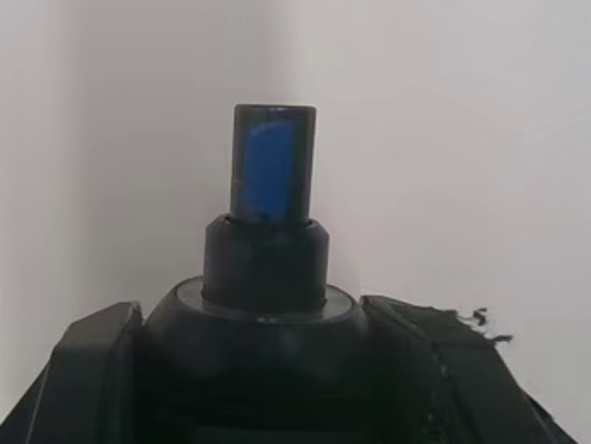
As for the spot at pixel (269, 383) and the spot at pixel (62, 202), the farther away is the spot at pixel (62, 202).
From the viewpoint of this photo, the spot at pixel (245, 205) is 8.6 centimetres away.
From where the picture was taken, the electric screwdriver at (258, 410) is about 7.9 centimetres away.
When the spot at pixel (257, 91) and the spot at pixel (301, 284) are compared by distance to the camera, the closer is the spot at pixel (301, 284).
